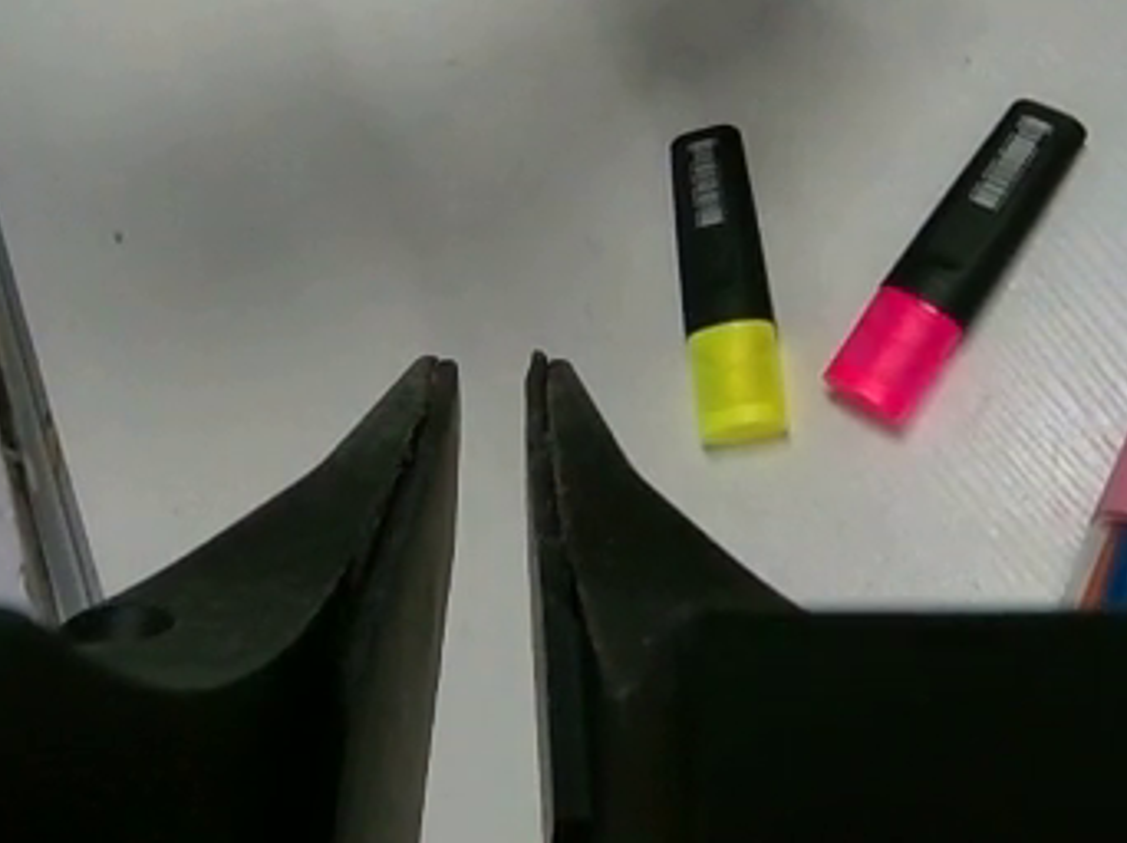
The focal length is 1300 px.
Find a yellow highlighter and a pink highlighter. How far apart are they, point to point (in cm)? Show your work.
Yellow highlighter: at (720, 294), depth ~ 38.9 cm
Pink highlighter: at (960, 261), depth ~ 36.4 cm
Gap across the image ~ 6.6 cm
Depth gap = 38.9 - 36.4 = 2.5 cm
Distance = sqrt(gap across the image**2 + depth gap**2) = sqrt(6.6**2 + 2.5**2) = 7.1 cm
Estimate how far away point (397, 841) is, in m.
0.100
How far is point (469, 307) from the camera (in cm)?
44.1
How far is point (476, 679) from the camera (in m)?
0.383
